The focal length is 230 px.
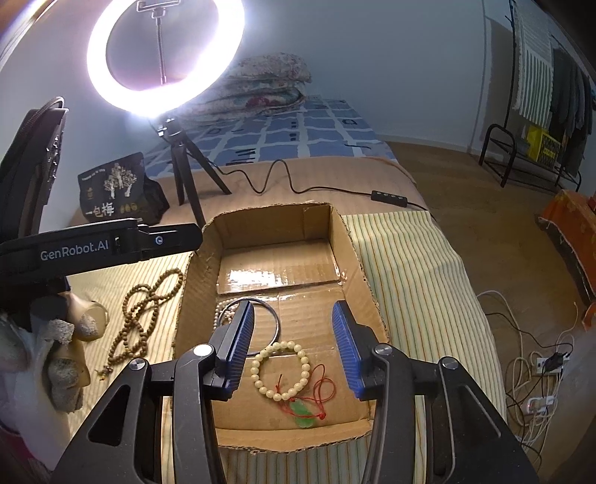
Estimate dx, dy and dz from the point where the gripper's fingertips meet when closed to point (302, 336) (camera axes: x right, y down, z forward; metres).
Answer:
(0.008, 0.056, 0.097)

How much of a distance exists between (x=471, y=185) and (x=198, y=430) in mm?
1542

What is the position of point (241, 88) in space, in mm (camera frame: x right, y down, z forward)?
(-238, -739, 861)

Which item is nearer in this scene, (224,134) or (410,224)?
(410,224)

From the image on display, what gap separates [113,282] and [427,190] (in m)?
1.284

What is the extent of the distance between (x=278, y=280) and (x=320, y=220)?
0.096 metres

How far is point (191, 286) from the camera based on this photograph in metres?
0.224

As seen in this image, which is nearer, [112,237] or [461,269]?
[112,237]

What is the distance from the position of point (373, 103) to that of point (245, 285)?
1566 millimetres

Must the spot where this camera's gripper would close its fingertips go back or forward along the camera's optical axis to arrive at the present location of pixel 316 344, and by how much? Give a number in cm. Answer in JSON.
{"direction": "forward", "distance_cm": 8.9}

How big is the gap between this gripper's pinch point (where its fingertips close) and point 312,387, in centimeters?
11.2

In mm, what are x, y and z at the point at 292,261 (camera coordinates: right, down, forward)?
(0, 18, 296)

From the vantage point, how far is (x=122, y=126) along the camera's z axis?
0.662m

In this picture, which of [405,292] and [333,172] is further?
[333,172]

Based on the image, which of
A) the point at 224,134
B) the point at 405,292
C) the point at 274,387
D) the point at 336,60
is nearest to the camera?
the point at 274,387

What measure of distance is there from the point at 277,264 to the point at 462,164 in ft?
5.492

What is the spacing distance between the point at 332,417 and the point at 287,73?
111.0 cm

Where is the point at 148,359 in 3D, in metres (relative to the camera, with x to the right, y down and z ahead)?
(-0.174, 0.135, 0.212)

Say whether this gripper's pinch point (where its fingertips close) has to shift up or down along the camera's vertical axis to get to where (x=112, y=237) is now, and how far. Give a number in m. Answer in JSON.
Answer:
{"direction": "up", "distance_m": 0.041}

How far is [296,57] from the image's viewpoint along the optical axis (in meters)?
0.813

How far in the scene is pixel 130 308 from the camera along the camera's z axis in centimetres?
24.8

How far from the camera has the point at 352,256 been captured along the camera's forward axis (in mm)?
231

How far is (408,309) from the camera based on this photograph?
9.34 inches

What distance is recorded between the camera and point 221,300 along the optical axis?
0.864ft

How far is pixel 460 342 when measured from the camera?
199mm

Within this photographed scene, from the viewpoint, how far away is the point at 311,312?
0.807 feet

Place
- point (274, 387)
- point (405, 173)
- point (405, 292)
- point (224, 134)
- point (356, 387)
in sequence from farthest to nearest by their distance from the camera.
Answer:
point (224, 134), point (405, 173), point (405, 292), point (274, 387), point (356, 387)
